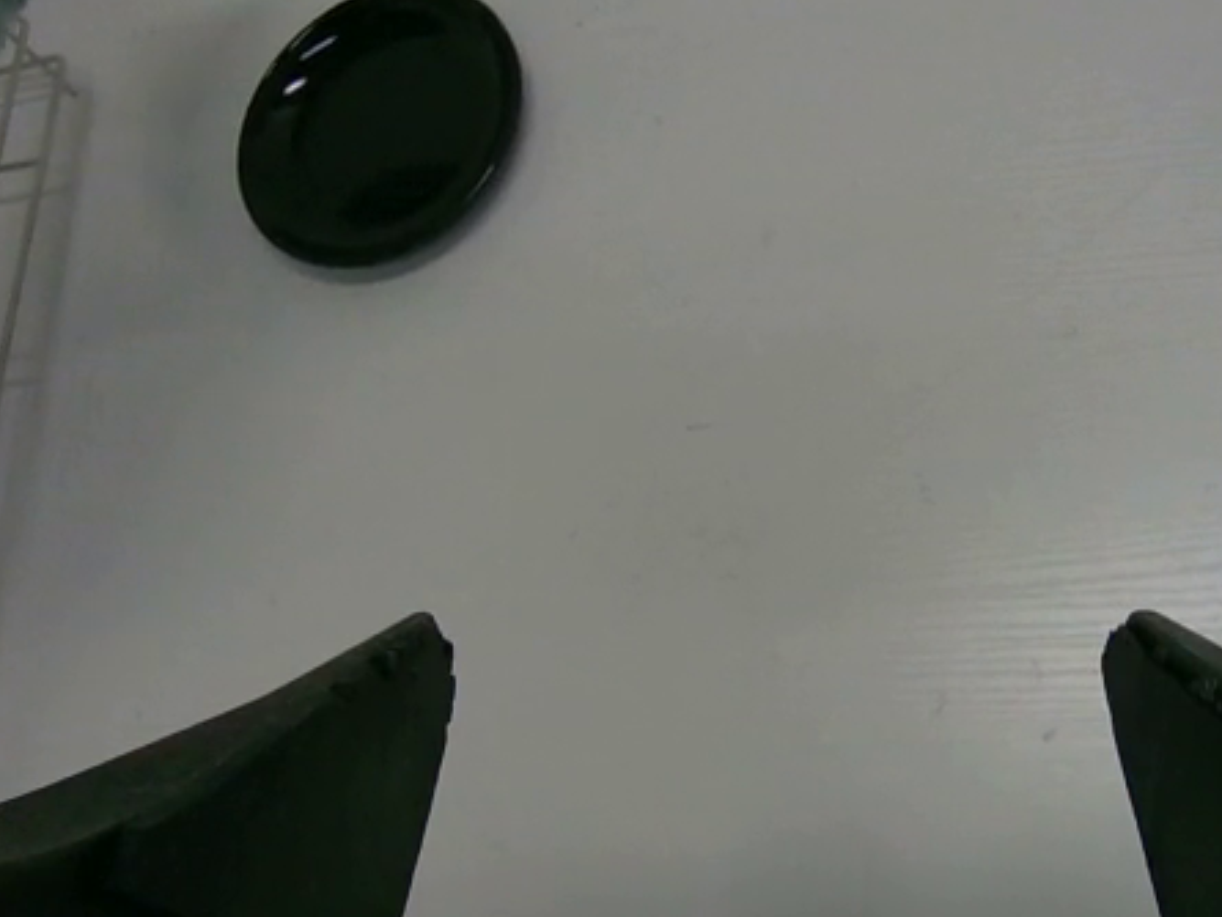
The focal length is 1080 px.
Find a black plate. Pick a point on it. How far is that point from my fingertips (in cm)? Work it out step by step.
Where the fingertips would meet: pixel (757, 650), depth ≈ 14.9 cm
Black plate: pixel (380, 127), depth ≈ 50.8 cm
Ahead = object depth - fingertip depth = 50.8 - 14.9 = 35.9 cm
Right of the fingertips ≈ -18.3 cm
Down from the fingertips ≈ -19.1 cm
Distance = √(ahead² + right² + down²) = √(35.9² + (-18.3)² + (-19.1)²) = 44.6 cm
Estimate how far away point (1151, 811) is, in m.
0.129
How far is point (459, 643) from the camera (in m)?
0.438
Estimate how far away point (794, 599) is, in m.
0.407
